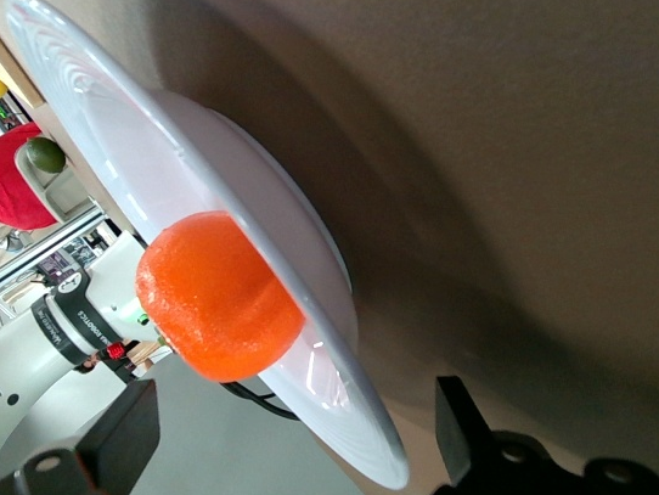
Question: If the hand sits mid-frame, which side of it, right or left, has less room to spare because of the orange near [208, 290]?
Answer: left

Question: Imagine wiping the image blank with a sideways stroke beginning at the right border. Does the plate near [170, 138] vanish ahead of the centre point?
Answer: no

